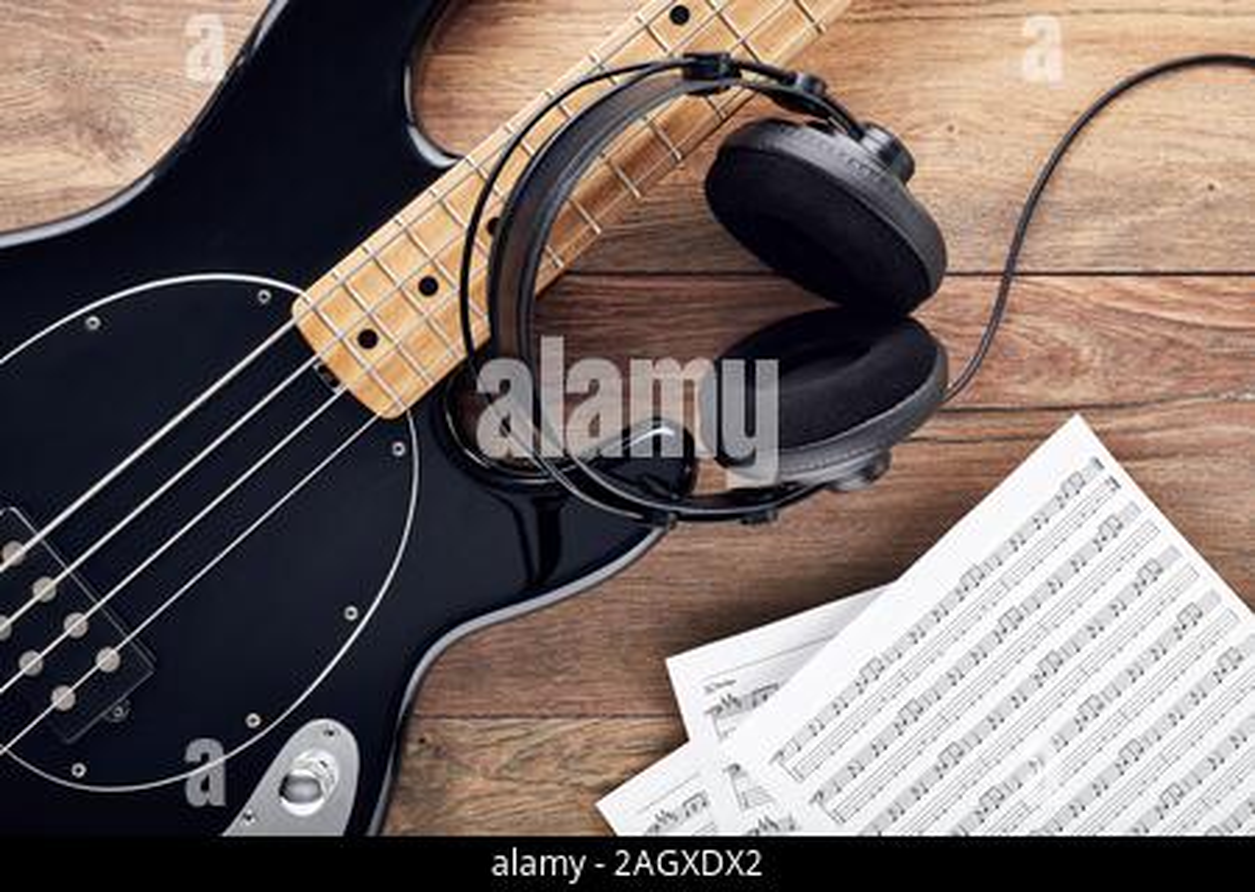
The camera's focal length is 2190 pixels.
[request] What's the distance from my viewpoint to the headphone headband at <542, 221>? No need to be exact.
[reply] 0.85 metres
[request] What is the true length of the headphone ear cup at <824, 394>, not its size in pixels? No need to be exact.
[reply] 0.10 metres
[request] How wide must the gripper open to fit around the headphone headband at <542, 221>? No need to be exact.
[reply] 0.17 metres
